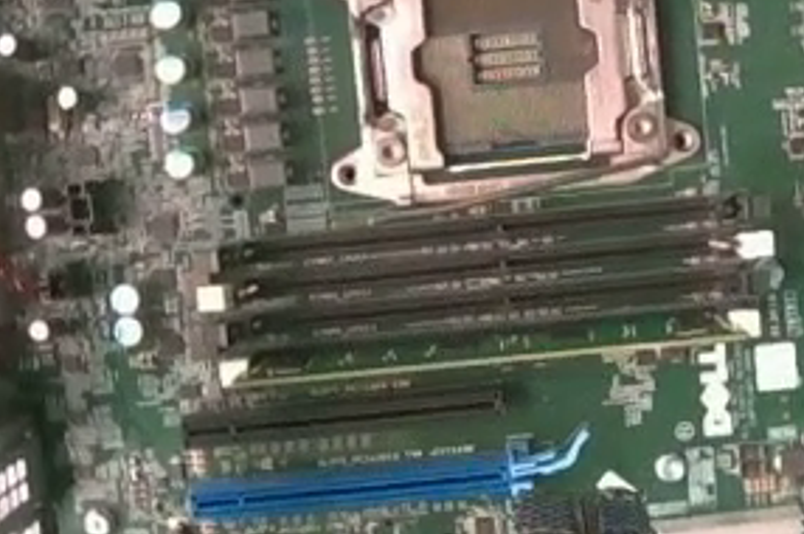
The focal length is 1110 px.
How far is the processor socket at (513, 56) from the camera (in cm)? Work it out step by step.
Actual size ≈ 8.4 cm
Edges: (355, 73), (655, 42)
Apparent size = √((655 - 355)² + (73 - 42)²) = 302 px
Depth = focal length × actual size / apparent size = 1110 × 8.4 / 302 = 30.9 cm
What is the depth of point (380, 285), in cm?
31.6
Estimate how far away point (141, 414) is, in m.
0.319
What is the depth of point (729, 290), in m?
0.315
